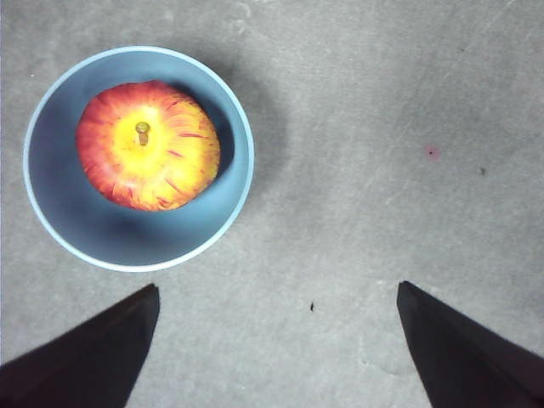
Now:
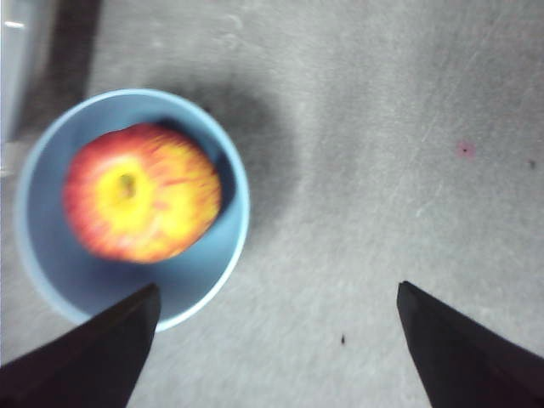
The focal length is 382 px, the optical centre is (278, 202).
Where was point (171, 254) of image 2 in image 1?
[172, 205]
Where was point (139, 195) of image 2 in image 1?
[154, 142]
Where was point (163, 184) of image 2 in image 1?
[180, 135]
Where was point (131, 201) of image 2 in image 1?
[144, 147]
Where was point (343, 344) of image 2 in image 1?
[312, 310]
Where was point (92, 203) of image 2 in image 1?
[106, 145]
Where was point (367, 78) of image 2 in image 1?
[357, 79]
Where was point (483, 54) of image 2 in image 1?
[452, 75]
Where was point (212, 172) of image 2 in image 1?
[217, 137]
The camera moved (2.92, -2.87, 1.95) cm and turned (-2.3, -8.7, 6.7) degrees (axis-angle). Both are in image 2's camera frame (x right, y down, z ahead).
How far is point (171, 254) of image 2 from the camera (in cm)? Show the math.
Same point in image 1: (172, 205)
Lens distortion: small
Without the rotation = (172, 205) rotated by (2.3, 8.7, -6.7) degrees = (232, 198)
Disparity in x = 232 - 171 = 61 px
Pixels from centre = 232 - 278 = -46 px
Depth = (focal length × move right - pixels from centre × move ahead) / disparity = (382 × 2.92 - (-46) × 1.95) / 61 = (1115.44 - (-89.7)) / 61 = 1205.14 / 61 = 19.8 cm
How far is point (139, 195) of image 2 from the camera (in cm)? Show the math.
Same point in image 1: (154, 142)
Lens distortion: small
Without the rotation = (154, 142) rotated by (2.3, 8.7, -6.7) degrees = (208, 140)
Disparity in x = 208 - 139 = 69 px
Pixels from centre = 208 - 278 = -70 px
Depth = (focal length × move right - pixels from centre × move ahead) / disparity = (382 × 2.92 - (-70) × 1.95) / 69 = (1115.44 - (-136.5)) / 69 = 1251.94 / 69 = 18.1 cm
